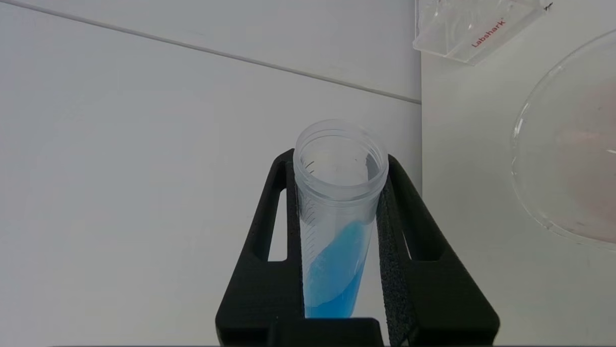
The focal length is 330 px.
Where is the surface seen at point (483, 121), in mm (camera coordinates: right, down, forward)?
(186, -55, 342)

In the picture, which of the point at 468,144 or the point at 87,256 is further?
the point at 468,144

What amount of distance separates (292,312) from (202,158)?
12.26 inches

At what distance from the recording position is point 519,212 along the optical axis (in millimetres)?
283

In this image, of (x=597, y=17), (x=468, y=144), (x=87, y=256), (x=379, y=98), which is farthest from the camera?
(x=379, y=98)

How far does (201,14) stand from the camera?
0.391 meters

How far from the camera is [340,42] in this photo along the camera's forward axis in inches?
17.61

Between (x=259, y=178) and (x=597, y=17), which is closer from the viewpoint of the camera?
(x=597, y=17)

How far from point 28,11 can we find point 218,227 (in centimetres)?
29.6

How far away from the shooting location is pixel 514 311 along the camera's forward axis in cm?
27.0

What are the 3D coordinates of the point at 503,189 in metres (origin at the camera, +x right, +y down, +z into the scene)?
(0.184, 0.015, 0.305)

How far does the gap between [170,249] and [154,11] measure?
27.1 cm

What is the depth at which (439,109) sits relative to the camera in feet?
1.368

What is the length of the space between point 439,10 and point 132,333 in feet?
1.368

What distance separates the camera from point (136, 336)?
29.7 cm

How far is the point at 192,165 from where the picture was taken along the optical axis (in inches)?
13.79

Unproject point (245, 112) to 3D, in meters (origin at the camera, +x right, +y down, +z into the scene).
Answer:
(-0.074, -0.072, 0.382)

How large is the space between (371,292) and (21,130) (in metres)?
0.396

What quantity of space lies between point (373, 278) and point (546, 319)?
16.7cm

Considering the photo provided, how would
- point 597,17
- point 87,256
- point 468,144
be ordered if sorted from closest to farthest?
1. point 597,17
2. point 87,256
3. point 468,144

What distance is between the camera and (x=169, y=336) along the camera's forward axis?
30.5 centimetres

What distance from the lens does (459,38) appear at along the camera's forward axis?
1.050 ft

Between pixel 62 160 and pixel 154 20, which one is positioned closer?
pixel 62 160
